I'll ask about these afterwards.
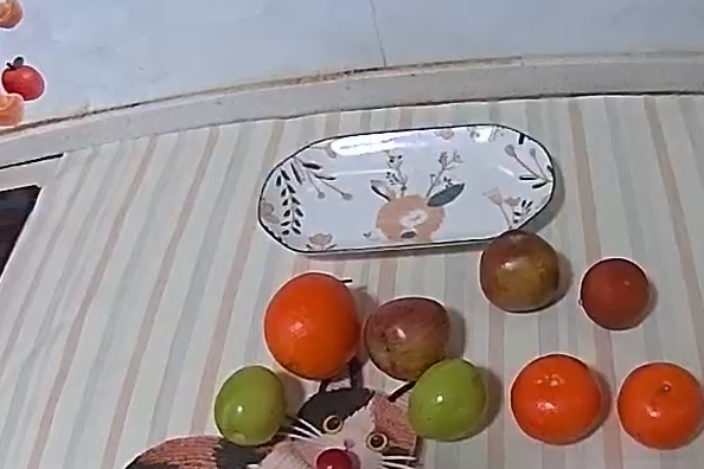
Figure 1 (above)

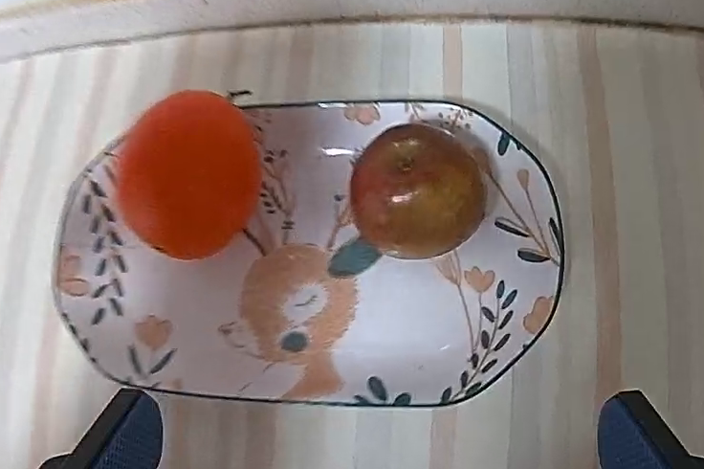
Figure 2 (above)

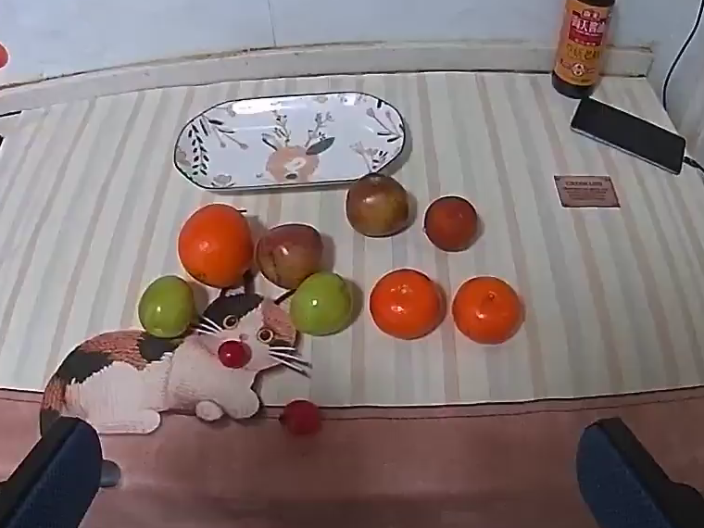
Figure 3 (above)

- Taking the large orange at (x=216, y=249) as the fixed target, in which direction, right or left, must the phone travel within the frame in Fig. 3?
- Left
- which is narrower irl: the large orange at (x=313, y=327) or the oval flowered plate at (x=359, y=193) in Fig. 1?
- The large orange
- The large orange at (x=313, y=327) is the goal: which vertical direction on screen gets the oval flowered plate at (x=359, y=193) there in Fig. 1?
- Down
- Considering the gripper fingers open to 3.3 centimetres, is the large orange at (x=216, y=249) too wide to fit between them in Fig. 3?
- Yes
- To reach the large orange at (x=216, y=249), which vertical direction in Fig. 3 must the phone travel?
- Down
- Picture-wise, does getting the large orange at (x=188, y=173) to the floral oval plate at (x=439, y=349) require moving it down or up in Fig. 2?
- Down
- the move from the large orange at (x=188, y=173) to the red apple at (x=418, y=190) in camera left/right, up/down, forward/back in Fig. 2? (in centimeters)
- 10.4 centimetres to the right / 0.9 centimetres down / 0.0 centimetres back
